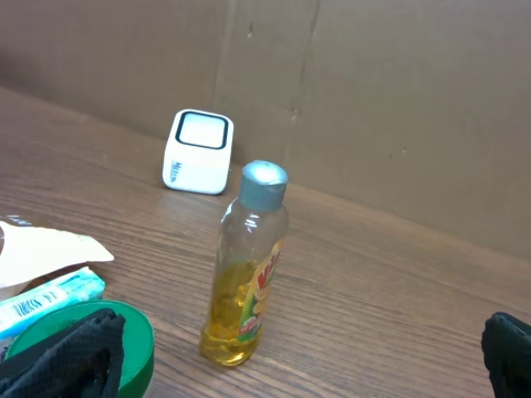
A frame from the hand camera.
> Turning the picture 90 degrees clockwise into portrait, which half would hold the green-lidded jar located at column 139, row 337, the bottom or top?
Top.
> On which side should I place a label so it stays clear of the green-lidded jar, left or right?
Right.
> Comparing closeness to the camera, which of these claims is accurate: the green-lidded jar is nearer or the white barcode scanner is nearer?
The green-lidded jar is nearer.
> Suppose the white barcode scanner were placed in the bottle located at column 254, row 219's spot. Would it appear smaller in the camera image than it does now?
No.
